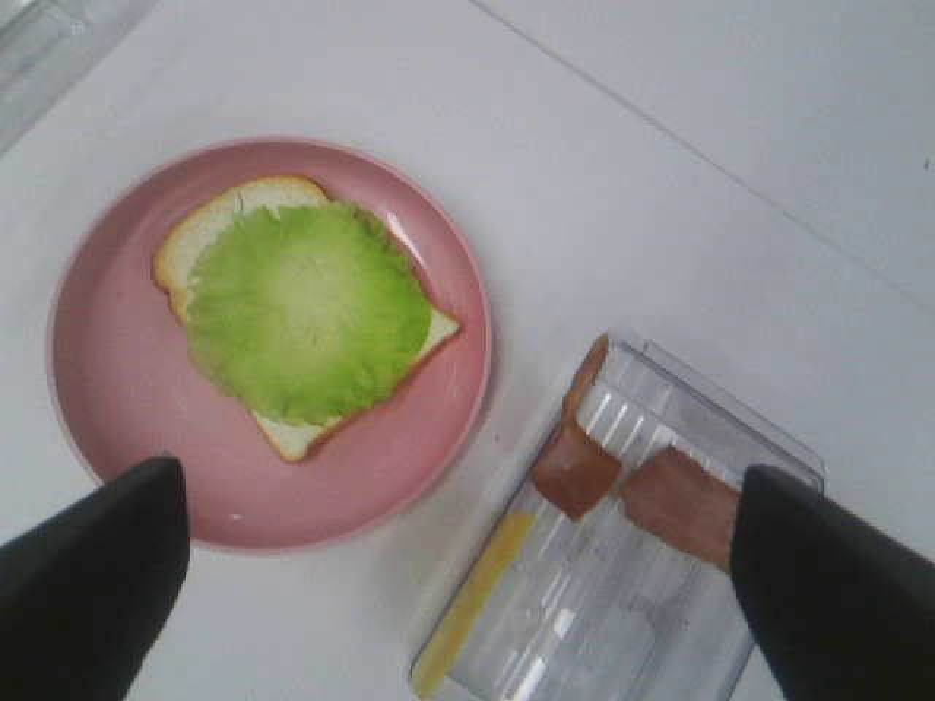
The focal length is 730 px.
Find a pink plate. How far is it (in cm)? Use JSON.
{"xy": [132, 395], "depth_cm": 35.1}
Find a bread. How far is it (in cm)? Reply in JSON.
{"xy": [273, 190], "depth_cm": 37.2}
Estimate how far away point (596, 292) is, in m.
0.417
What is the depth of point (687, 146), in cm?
45.5
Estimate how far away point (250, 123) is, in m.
0.403
